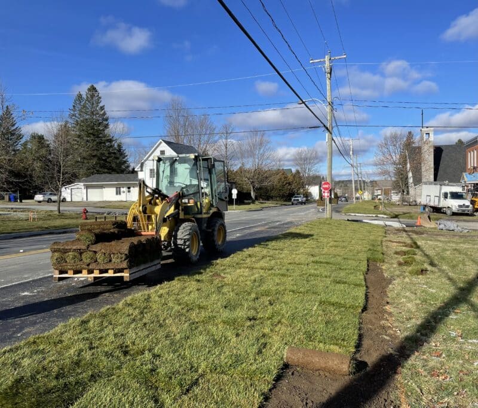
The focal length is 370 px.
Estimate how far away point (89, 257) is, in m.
6.688
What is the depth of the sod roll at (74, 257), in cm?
674.2
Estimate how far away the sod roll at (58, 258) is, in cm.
677.7
